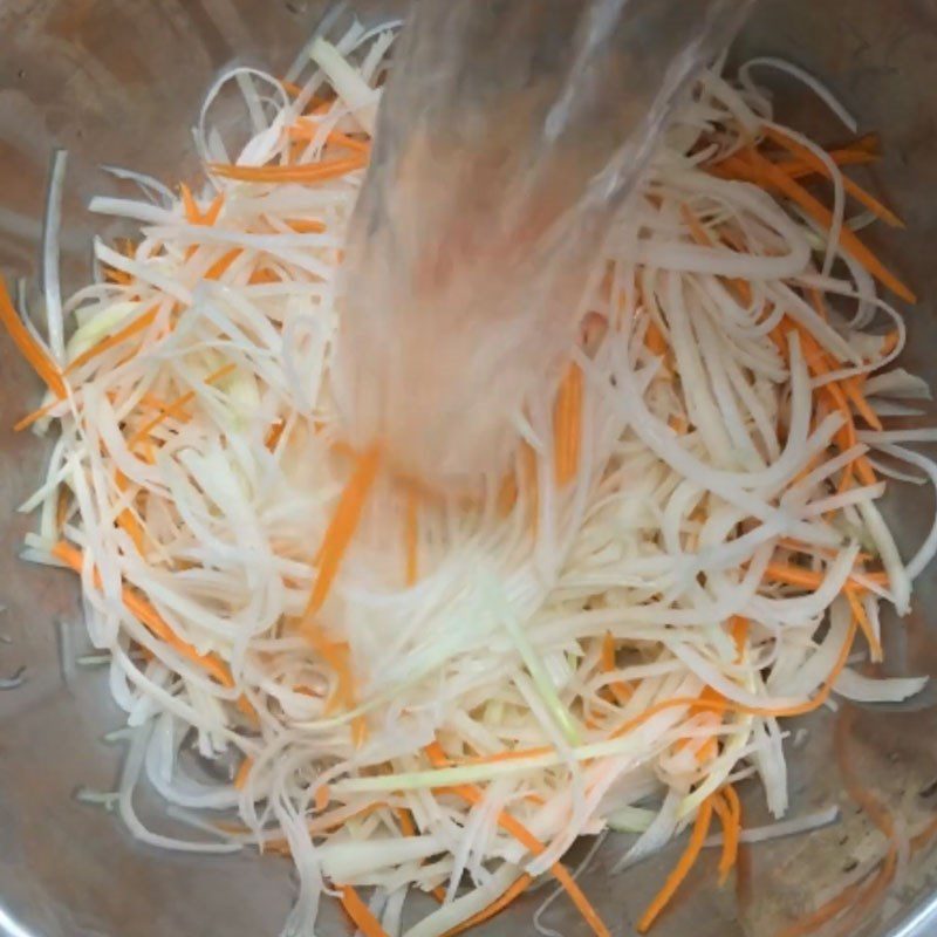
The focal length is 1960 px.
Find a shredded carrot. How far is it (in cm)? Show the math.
Position in the image: (706, 708)
Edges: (471, 760), (840, 672)
Size in pixels = √((840 - 471)² + (760 - 672)²) = 379 px
Physical size ≈ 9.0 cm
Distance from the camera = focal length · physical size / size in pixels = 1960 · 9.0 / 379 = 46.5 cm
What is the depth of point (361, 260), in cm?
45.6
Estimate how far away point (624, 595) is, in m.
0.47
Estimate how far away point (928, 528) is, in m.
0.47
